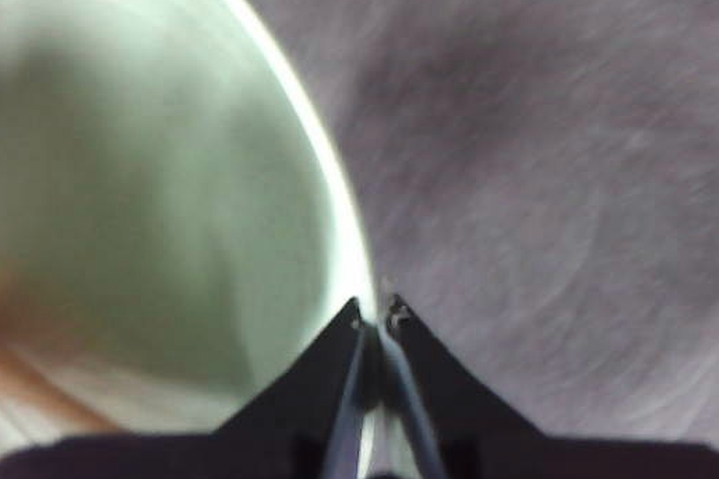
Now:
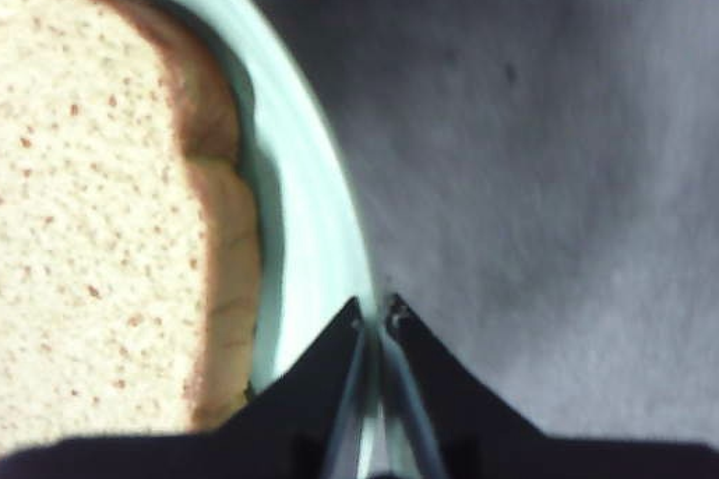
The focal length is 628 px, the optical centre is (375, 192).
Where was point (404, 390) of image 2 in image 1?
on the gripper
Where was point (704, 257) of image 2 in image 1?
out of view
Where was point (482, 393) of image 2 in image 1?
on the gripper
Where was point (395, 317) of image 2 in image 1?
on the gripper
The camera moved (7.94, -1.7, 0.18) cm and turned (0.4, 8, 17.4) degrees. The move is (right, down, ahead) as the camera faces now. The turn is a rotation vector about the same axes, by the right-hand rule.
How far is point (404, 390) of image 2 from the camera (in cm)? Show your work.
In image 1: it moves with the camera, so can't triangulate
Depth ≈ 9.4 cm
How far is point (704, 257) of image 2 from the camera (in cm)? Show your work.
In image 1: out of view, so can't triangulate
Depth ≈ 20.8 cm
